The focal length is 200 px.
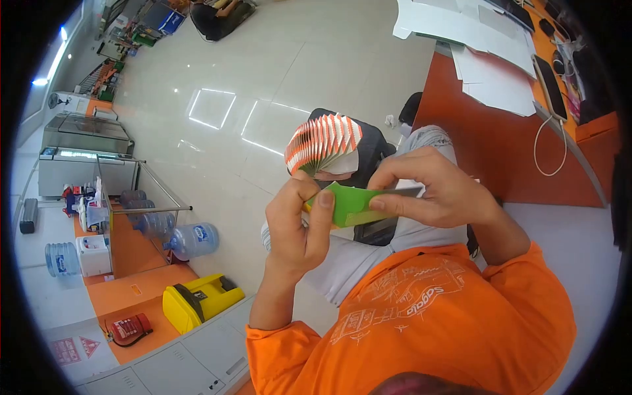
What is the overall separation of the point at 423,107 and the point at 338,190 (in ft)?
1.703

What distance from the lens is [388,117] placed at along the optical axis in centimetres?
106.5

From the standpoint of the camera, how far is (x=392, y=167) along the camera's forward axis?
0.168 metres

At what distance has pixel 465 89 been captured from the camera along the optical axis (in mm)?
232

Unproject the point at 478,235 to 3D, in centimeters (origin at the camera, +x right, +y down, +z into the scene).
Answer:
(23.7, 5.4, 23.2)

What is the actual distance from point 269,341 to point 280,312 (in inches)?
2.42

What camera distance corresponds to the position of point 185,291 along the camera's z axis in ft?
2.955

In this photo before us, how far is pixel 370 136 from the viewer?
0.665m

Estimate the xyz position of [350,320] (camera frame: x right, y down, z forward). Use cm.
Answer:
(5.1, 20.5, 29.6)

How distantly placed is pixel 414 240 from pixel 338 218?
1.348 ft

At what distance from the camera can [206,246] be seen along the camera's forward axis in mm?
1328

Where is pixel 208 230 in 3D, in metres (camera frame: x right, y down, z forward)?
(-0.849, 0.236, 1.352)

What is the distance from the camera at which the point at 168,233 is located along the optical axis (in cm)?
149.7

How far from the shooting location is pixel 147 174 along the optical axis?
183.6cm

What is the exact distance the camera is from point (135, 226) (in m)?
1.275
